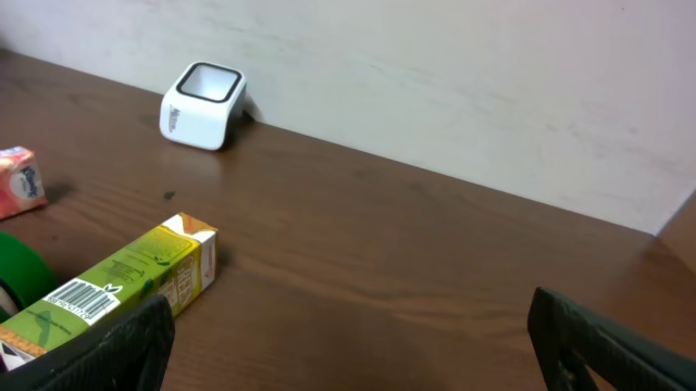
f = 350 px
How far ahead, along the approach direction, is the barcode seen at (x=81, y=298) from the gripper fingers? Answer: Roughly 81 millimetres
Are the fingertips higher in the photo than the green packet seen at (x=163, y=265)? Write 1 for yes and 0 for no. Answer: 0
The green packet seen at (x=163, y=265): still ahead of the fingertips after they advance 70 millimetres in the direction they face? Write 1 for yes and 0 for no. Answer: 1
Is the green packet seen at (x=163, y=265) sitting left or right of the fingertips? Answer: Left
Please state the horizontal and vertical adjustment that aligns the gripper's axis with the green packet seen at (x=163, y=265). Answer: Left 120 millimetres; down 68 millimetres
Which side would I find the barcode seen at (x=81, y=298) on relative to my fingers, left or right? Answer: Left
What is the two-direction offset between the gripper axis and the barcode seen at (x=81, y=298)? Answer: Left 149 millimetres; down 64 millimetres
